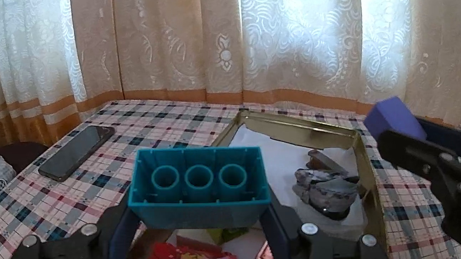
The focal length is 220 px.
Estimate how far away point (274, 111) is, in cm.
44.7
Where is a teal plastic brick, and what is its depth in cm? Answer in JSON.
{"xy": [178, 187], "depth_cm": 9.7}
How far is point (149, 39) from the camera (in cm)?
46.2
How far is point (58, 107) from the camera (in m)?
0.577
